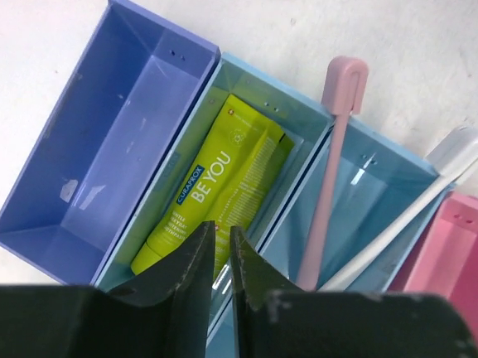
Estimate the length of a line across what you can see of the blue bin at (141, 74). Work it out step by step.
Actual size ≈ 16.6 cm
Edge pixels: (40, 268), (167, 21)
Apparent size = √((167 − 40)² + (268 − 21)²) = 278 px
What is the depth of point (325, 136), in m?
0.184
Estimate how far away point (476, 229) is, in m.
0.230
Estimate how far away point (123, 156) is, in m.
0.260
